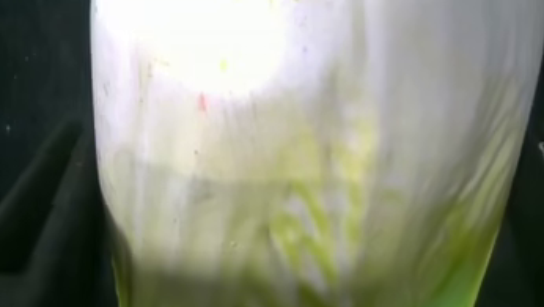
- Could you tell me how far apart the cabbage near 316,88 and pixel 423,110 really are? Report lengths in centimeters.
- Best guess: 1.7 centimeters.
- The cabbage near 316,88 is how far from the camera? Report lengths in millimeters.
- It's about 74 millimeters away.
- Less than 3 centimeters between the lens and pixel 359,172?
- No
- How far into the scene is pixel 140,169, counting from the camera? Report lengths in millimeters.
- 82 millimeters or so.
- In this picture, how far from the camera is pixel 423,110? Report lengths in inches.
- 3.1 inches.
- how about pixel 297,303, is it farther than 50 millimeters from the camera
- Yes
